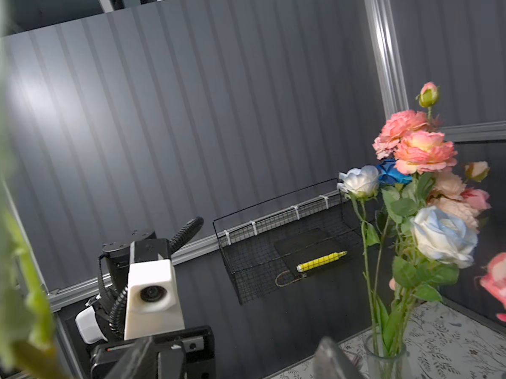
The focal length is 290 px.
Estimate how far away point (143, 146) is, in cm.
69.3
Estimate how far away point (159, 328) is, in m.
0.245
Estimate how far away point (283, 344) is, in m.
0.828
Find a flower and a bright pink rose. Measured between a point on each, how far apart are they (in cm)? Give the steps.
Flower: pixel (444, 237), depth ≈ 35.5 cm
Bright pink rose: pixel (407, 122), depth ≈ 43.8 cm
Difference in the image plane ≈ 15.3 cm
Depth difference = 43.8 − 35.5 = 8.3 cm
Total distance = √(difference in the image plane² + depth difference²) = √(15.3² + 8.3²) = 17.4 cm
